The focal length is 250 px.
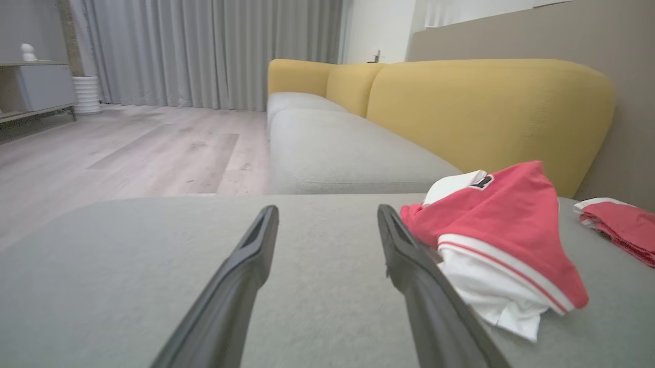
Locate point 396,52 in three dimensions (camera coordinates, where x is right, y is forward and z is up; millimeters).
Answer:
(528, 1893, 1098)

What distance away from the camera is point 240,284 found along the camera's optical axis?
0.068 meters

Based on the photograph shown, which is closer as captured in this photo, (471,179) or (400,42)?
(471,179)

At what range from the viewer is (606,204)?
40.1cm

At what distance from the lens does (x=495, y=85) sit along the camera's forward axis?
72.4 centimetres

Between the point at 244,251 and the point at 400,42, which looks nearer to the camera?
the point at 244,251

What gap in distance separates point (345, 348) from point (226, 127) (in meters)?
2.607

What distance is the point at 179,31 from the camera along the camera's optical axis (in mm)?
2986

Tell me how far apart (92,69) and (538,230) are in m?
4.277

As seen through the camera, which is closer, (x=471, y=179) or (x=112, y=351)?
(x=112, y=351)

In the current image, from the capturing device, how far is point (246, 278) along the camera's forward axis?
72mm

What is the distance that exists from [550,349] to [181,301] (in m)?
0.319

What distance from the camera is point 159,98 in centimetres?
323.7

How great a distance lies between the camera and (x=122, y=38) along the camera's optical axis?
9.426ft

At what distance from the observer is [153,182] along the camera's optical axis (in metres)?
1.258

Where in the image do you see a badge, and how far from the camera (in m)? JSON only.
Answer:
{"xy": [483, 182], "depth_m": 0.266}

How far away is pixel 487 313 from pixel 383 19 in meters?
2.491

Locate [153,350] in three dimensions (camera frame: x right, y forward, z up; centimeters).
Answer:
(-12.6, 17.3, -11.3)
